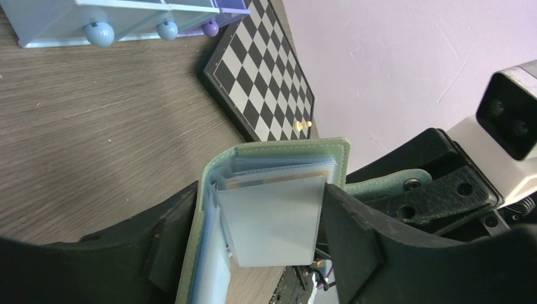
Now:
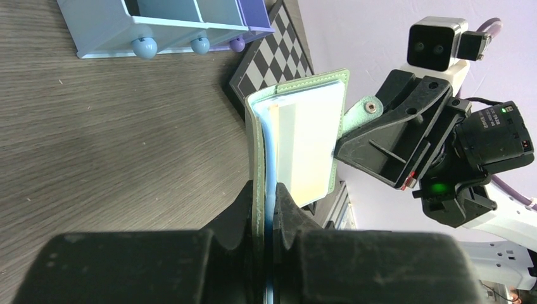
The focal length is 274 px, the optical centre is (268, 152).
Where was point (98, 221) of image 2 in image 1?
[59, 229]
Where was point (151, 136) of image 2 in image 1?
[117, 132]
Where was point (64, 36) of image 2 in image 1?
[1, 22]
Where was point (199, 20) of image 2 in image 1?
[160, 1]
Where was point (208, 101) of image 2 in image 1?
[182, 91]
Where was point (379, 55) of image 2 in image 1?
[363, 36]
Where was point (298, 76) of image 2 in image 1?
[280, 61]
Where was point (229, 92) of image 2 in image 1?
[204, 81]
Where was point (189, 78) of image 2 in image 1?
[158, 66]
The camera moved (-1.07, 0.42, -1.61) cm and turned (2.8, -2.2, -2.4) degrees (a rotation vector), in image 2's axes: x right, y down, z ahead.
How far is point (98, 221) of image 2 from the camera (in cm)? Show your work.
Match in image 1: (59, 229)
Lens distortion: small
Without the rotation = (59, 229) rotated by (-2.8, 2.2, 2.4) degrees = (69, 233)
Shift in x = 69 - 98 = -29 px
Pixels from centre = 69 - 268 = -199 px
Depth = (focal length * move right - pixels from centre * move ahead) / shift = (274 * (-1.07) - (-199) * (-1.61)) / (-29) = (-293.18 - 320.39) / (-29) = -613.57 / (-29) = 21.2 cm
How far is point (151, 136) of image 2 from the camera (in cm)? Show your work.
Match in image 1: (117, 132)
Lens distortion: small
Without the rotation = (117, 132) rotated by (-2.8, 2.2, 2.4) degrees = (132, 140)
Shift in x = 132 - 151 = -19 px
Pixels from centre = 132 - 268 = -136 px
Depth = (focal length * move right - pixels from centre * move ahead) / shift = (274 * (-1.07) - (-136) * (-1.61)) / (-19) = (-293.18 - 218.96) / (-19) = -512.14 / (-19) = 27.0 cm
